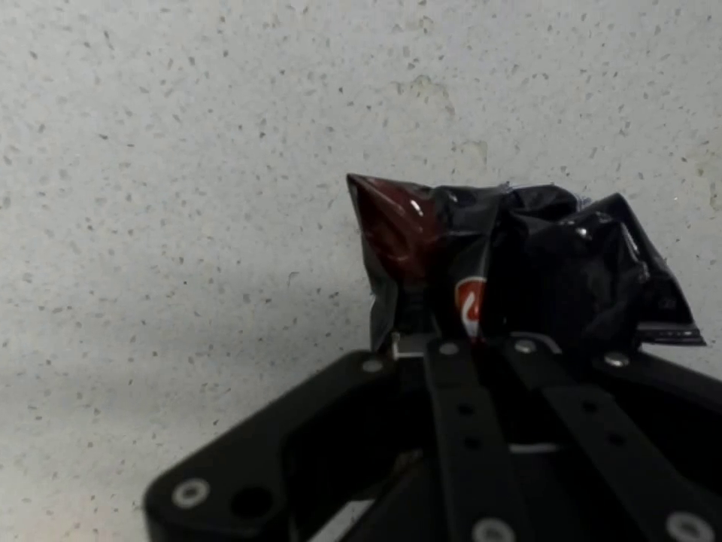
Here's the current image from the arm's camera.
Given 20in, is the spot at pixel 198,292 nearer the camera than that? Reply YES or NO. YES.
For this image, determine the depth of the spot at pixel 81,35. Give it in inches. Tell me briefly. Roughly 7.6in from the viewpoint.
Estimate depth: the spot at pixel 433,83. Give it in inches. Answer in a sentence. It's about 8.5in away.
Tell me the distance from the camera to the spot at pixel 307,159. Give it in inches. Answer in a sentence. I'd say 8.6in.
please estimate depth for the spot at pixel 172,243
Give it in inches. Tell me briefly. 8.7in or so.
